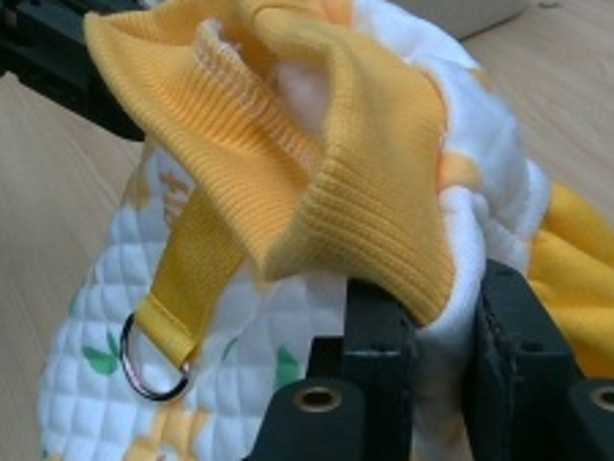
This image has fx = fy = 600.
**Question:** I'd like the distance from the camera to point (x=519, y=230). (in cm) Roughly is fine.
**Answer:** Close to 11cm.

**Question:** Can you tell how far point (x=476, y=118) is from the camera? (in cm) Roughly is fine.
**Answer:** Depth: 10cm.

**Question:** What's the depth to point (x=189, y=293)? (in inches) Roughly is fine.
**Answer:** Close to 5in.

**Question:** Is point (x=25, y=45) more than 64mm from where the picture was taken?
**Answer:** yep

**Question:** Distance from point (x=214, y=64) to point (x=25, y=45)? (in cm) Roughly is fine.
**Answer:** Somewhere around 7cm.

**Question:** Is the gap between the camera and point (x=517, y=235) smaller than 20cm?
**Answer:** yep

